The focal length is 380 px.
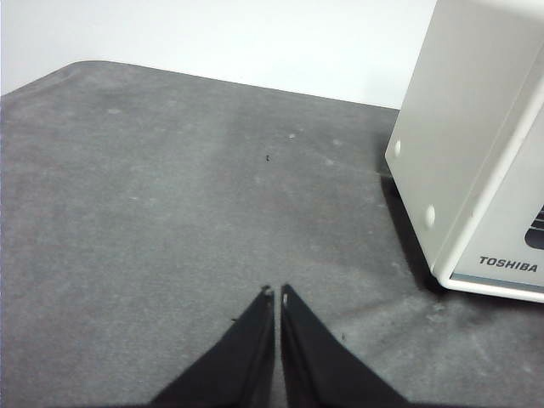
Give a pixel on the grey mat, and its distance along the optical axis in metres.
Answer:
(171, 213), 0.344 metres

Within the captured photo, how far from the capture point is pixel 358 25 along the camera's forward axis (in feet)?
2.077

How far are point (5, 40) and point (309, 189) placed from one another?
2.073ft

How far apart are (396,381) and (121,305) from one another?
0.181 meters

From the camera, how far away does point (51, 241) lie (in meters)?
0.295

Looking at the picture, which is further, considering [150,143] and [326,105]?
[326,105]

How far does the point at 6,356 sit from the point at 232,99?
47.9 centimetres

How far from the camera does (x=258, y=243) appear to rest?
1.074 ft

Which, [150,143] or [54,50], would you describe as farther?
[54,50]

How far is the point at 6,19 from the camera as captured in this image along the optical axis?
651 mm

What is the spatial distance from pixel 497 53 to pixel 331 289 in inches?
7.52

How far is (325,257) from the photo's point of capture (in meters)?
0.324

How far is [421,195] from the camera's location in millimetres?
323

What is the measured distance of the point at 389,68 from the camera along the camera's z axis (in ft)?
2.190

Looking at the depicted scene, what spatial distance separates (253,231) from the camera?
340 millimetres

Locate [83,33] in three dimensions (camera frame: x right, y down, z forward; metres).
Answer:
(-0.331, -0.291, 0.659)

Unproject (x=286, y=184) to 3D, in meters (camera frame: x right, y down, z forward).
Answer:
(0.009, -0.021, 0.415)
